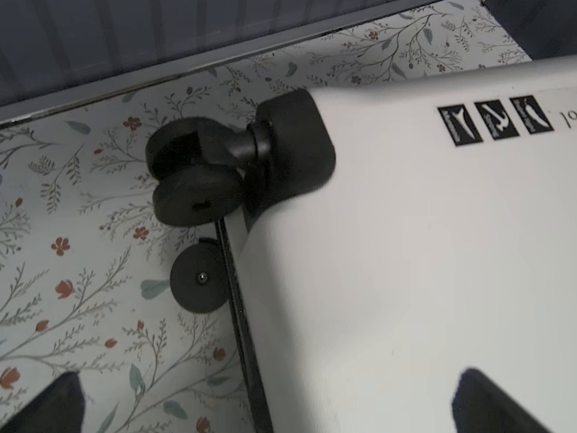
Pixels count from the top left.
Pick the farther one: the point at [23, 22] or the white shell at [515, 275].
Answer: The point at [23, 22].
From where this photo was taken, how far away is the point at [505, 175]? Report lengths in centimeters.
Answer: 22.6 cm.
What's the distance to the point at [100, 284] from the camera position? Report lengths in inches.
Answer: 14.0 in.
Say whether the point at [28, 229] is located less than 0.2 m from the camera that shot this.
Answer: No.
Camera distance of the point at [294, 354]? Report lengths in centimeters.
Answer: 17.2 cm.
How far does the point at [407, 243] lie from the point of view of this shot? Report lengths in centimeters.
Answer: 19.7 cm.
